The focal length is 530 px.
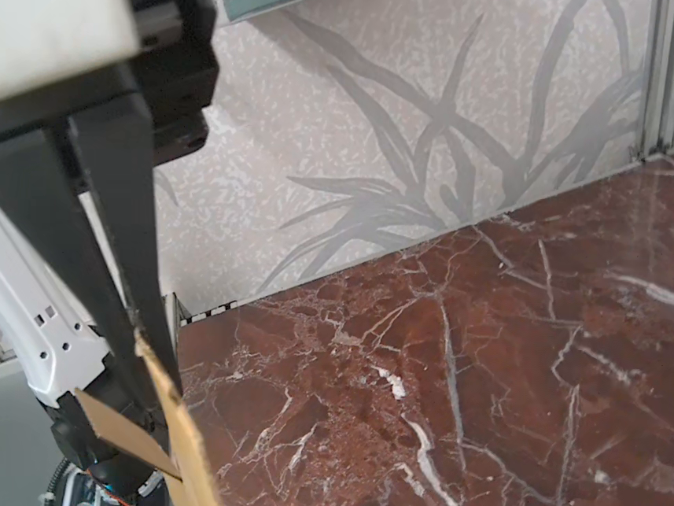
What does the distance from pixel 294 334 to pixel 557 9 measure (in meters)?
0.508

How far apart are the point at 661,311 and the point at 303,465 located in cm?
37.5

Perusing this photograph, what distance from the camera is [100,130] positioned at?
12.7 centimetres

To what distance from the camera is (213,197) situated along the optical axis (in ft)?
2.419

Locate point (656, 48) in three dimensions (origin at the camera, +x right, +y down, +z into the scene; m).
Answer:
(0.400, -0.243, 0.804)

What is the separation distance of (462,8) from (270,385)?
0.496m

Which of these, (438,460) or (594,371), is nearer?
(438,460)

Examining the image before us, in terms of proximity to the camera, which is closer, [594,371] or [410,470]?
[410,470]

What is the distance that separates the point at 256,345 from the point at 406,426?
0.218 meters

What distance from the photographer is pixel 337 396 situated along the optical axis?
1.839ft

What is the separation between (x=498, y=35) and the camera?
0.752 metres

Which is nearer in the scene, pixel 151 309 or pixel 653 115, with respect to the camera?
pixel 151 309

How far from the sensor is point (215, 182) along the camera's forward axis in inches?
28.72

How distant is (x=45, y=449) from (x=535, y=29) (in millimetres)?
784

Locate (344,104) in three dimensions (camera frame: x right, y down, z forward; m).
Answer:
(0.001, -0.181, 0.734)

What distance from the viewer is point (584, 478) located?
1.478 ft

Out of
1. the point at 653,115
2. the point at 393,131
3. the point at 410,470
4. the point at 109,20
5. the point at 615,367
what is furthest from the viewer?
the point at 653,115

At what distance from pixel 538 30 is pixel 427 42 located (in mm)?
145

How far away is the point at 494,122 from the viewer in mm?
805

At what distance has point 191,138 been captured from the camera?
0.185 m

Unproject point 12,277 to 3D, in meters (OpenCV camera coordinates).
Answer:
(-0.241, 0.016, 0.359)

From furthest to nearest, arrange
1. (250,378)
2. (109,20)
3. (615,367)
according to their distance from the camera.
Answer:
(250,378)
(615,367)
(109,20)

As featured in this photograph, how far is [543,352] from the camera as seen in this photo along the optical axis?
563mm
